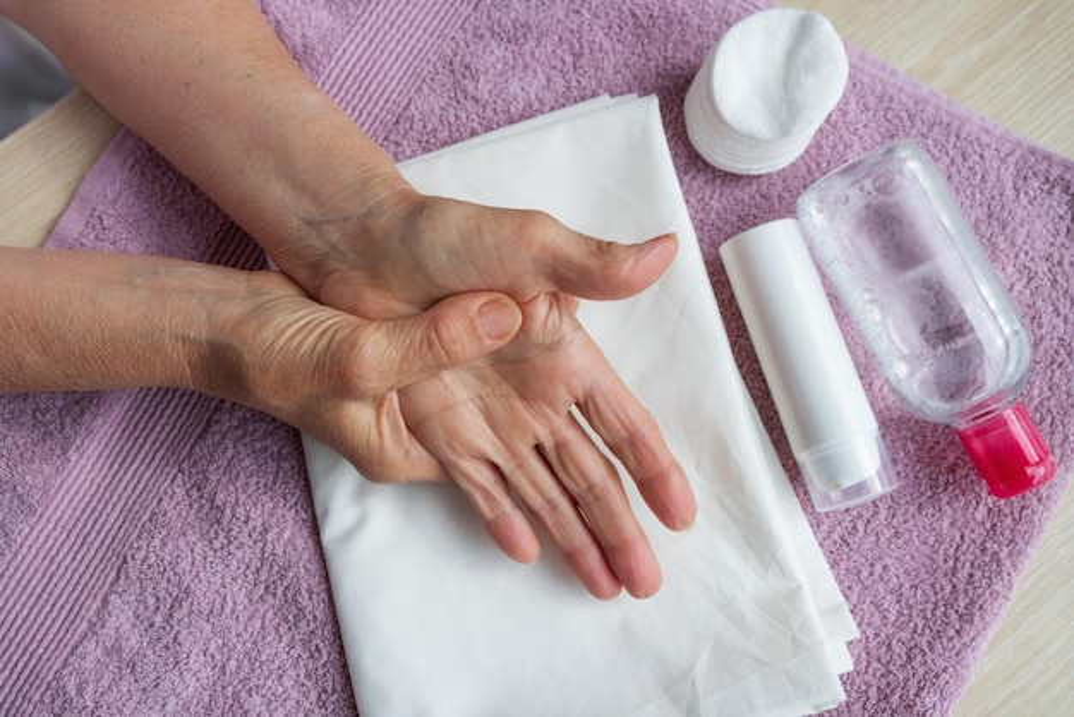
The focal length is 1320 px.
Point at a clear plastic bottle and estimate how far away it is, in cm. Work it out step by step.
Location: (929, 306)
Endpoints: (850, 165), (1031, 488)
Span in the image = sqrt((1031 - 850)^2 + (488 - 165)^2) = 370 px
Actual span ≈ 13.4 cm
Distance = focal length * actual span / span in the image = 1320 * 13.4 / 370 = 47.8 cm
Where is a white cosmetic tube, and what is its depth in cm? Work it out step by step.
Location: (807, 367)
Endpoints: (755, 227), (862, 501)
Span in the image = sqrt((862 - 755)^2 + (501 - 227)^2) = 294 px
Actual span ≈ 10.3 cm
Distance = focal length * actual span / span in the image = 1320 * 10.3 / 294 = 46.2 cm
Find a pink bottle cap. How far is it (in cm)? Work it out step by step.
Location: (1009, 451)
Endpoints: (980, 421), (1038, 484)
Span in the image = sqrt((1038 - 980)^2 + (484 - 421)^2) = 86 px
Actual span ≈ 3.0 cm
Distance = focal length * actual span / span in the image = 1320 * 3.0 / 86 = 46.0 cm
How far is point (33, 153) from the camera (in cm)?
47.4
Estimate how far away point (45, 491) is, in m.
0.47
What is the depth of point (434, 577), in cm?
46.4
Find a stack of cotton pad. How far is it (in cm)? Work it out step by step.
Location: (766, 91)
Endpoints: (707, 160), (826, 19)
Span in the image = sqrt((826 - 707)^2 + (160 - 19)^2) = 185 px
Actual span ≈ 6.5 cm
Distance = focal length * actual span / span in the image = 1320 * 6.5 / 185 = 46.4 cm
